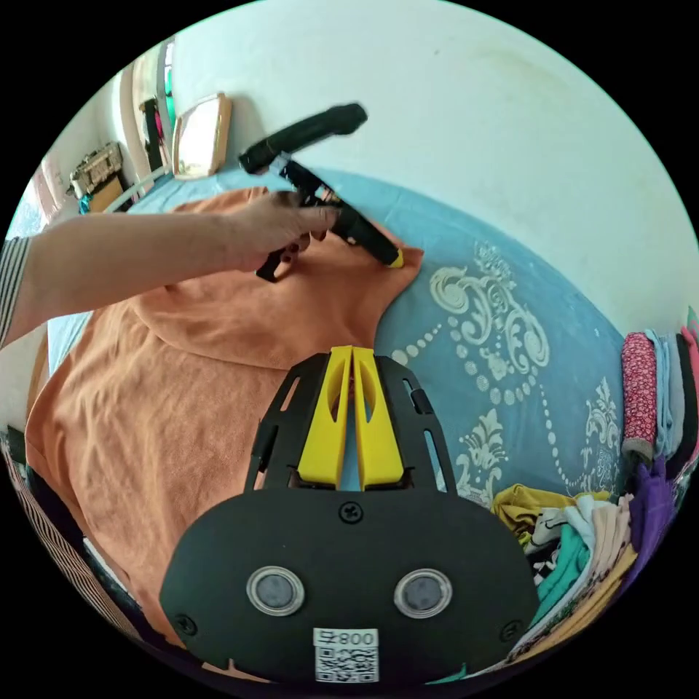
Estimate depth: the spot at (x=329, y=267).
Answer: 24.3 centimeters
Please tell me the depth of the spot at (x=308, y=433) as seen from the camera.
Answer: 7.1 centimeters
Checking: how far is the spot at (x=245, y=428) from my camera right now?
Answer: 17.2 centimeters
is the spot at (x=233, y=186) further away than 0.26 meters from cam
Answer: yes
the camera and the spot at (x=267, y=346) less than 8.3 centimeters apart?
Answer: no
